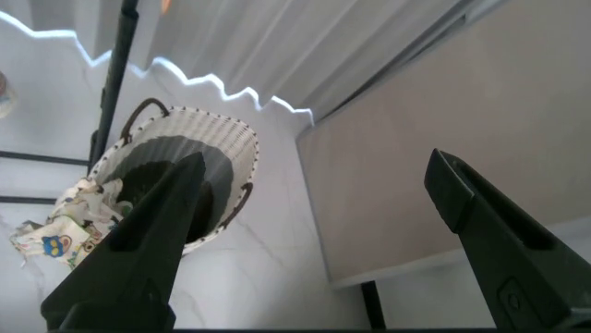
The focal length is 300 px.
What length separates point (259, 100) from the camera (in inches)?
62.90

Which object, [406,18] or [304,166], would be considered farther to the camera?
[304,166]

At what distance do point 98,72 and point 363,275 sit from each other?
4.532 feet

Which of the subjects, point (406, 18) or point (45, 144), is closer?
point (45, 144)

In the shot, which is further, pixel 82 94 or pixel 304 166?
pixel 304 166

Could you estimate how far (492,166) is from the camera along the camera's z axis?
1009mm

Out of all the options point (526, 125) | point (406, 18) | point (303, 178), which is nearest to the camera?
point (526, 125)

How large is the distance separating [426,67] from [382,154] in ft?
1.294

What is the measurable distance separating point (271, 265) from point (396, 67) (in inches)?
43.21

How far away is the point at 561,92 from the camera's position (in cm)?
90.0

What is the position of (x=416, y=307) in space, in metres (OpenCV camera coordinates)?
(0.546, 0.618, 1.276)

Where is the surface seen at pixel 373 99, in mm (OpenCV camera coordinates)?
(377, -300, 1366)

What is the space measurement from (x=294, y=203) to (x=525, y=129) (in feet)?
3.148

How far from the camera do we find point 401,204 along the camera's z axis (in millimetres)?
1224

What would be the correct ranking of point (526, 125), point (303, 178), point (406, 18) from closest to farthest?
1. point (526, 125)
2. point (406, 18)
3. point (303, 178)

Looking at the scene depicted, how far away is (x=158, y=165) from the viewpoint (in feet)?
3.322

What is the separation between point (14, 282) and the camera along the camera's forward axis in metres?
0.795

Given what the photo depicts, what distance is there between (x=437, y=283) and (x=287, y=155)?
0.898 metres

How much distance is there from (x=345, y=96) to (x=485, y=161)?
2.667ft

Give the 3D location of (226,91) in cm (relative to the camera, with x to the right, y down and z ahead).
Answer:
(-32.4, -37.0, 149.9)

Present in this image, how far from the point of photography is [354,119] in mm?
1425

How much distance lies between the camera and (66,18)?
1.089 meters

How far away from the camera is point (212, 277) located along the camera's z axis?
1102mm
